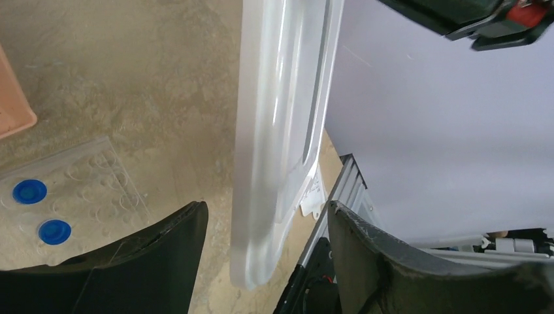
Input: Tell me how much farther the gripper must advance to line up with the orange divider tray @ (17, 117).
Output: 66 mm
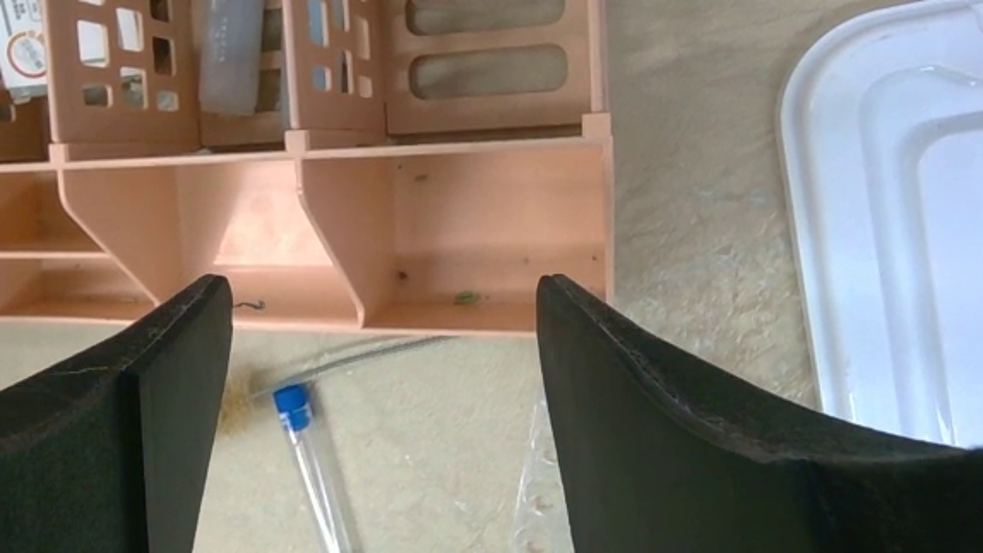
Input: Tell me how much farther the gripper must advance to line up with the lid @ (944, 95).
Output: 85 mm
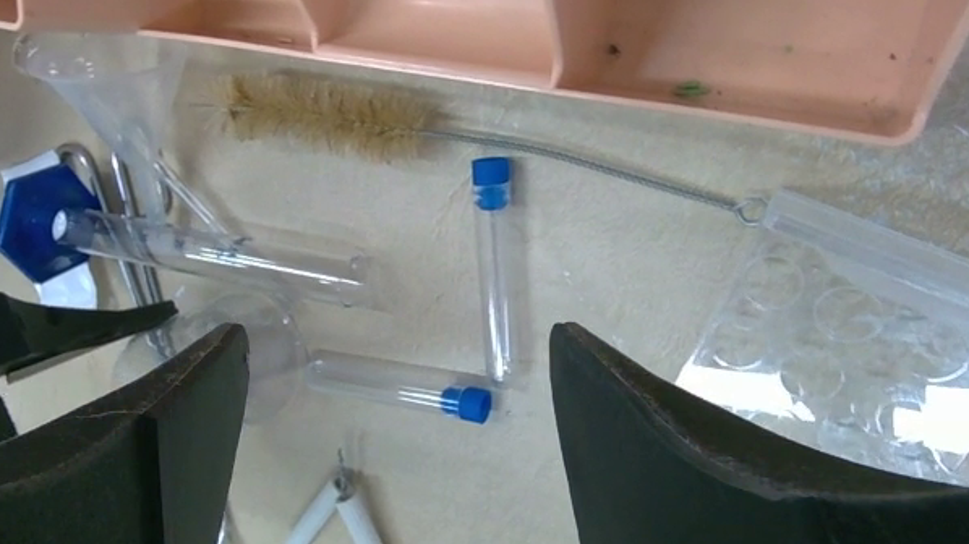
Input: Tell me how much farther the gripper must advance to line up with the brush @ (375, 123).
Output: 125 mm
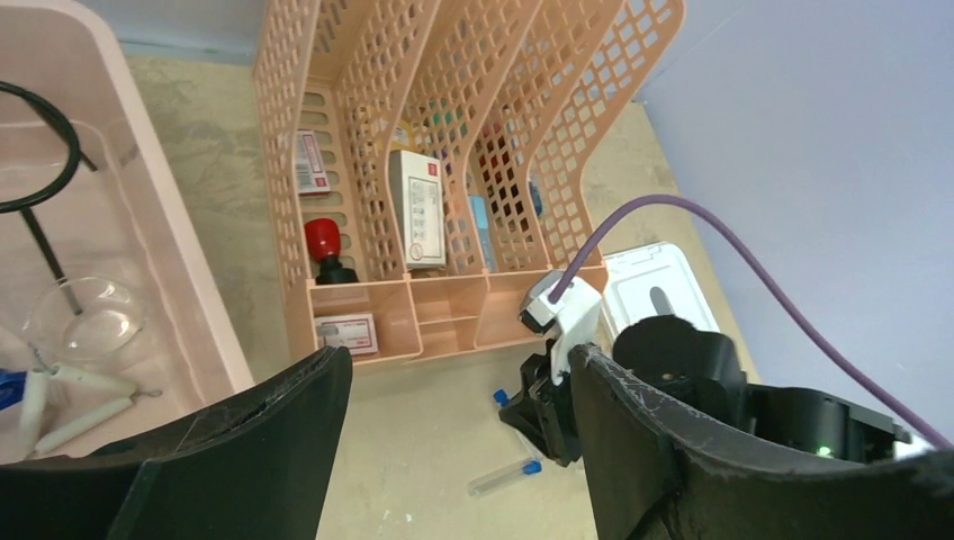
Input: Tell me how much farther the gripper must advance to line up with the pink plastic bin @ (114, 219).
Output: 207 mm
